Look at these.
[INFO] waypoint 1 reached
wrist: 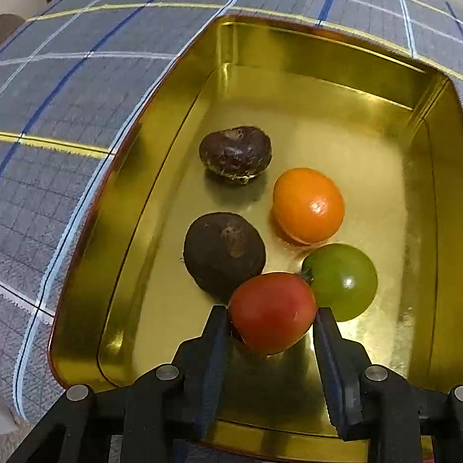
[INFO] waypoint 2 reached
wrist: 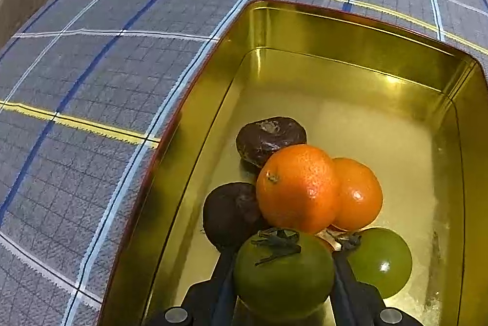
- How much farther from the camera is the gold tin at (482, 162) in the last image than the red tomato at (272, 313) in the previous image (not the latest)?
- 5.7 centimetres
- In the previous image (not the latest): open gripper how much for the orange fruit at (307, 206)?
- 3.6 centimetres
